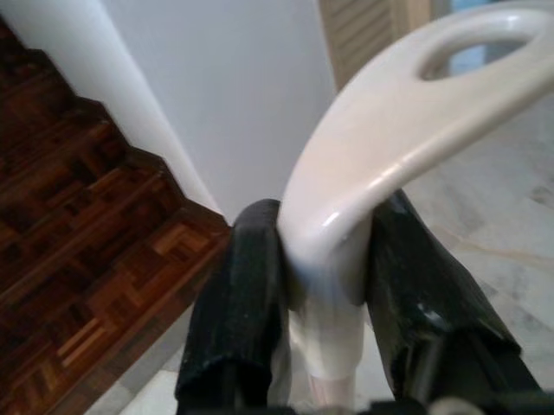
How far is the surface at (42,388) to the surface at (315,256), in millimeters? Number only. 1029
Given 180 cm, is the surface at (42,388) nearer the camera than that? Yes
